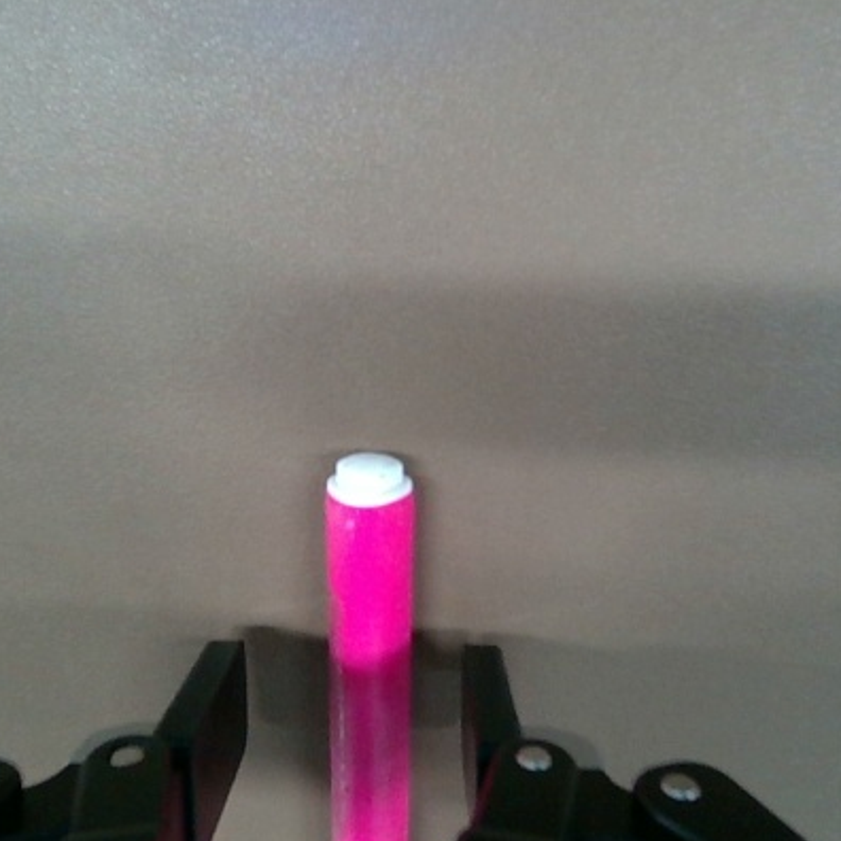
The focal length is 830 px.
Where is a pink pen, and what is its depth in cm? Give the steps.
Position in the image: (368, 512)
Edges: (332, 676), (408, 676)
Span in pixels = 408 - 332 = 76 px
Real span ≈ 1.4 cm
Distance from the camera = focal length × real span / span in pixels = 830 × 1.4 / 76 = 15.3 cm
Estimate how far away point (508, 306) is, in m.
0.144
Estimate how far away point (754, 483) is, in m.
0.150
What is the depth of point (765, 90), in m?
0.134
